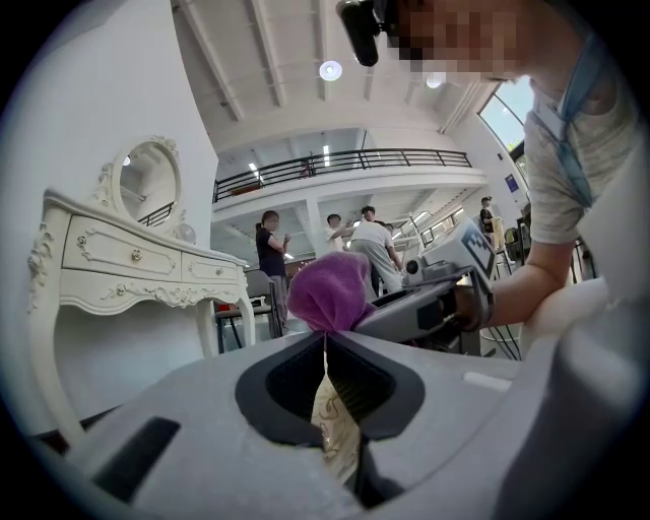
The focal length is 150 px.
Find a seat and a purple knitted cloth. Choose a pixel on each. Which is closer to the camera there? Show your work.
Seat: pixel (260, 287), depth ≈ 139.6 cm
Purple knitted cloth: pixel (328, 289), depth ≈ 10.4 cm
Depths: 10.4 < 139.6
Closer to the camera: purple knitted cloth
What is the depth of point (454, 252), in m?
0.126
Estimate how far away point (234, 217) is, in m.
3.166
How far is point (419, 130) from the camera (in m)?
3.540
